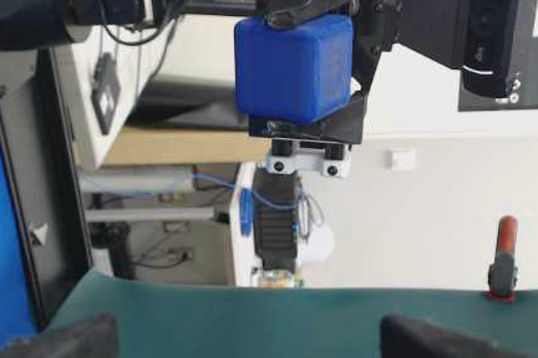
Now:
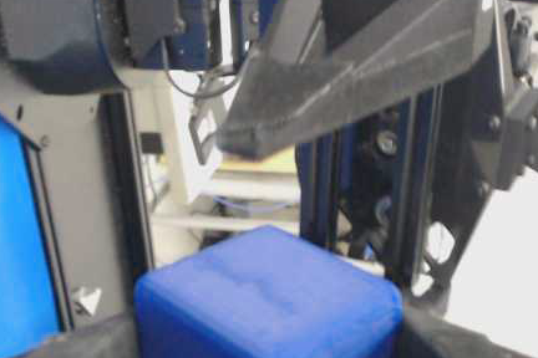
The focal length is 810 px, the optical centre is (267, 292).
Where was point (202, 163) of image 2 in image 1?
[104, 133]
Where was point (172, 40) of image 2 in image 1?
[107, 0]
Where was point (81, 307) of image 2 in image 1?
[35, 238]
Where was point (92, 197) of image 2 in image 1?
[34, 145]
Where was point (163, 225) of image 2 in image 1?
hidden
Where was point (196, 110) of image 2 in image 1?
[96, 85]
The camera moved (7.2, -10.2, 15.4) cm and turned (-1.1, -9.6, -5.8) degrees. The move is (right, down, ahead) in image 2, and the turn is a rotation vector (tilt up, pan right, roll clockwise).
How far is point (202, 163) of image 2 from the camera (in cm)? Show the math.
In image 1: (104, 133)
Lens distortion: small
With the camera's turn undone = (104, 133) rotated by (1.1, 9.6, 5.8) degrees = (259, 111)
Parallax in x = 259 - 202 = 57 px
Pixels from centre = 259 - 267 = -8 px
Depth = (focal length × move right - pixels from centre × move ahead) / parallax = (810 × 7.2 - (-8) × 15.4) / 57 = (5832 - (-123.2)) / 57 = 5955.2 / 57 = 104.5 cm
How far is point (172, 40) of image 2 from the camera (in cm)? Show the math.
In image 1: (107, 0)
Lens distortion: small
With the camera's turn undone = (107, 0) rotated by (1.1, 9.6, 5.8) degrees = (275, -21)
Parallax in x = 275 - 172 = 103 px
Pixels from centre = 275 - 267 = 8 px
Depth = (focal length × move right - pixels from centre × move ahead) / parallax = (810 × 7.2 - 8 × 15.4) / 103 = (5832 - 123.2) / 103 = 5708.8 / 103 = 55.4 cm
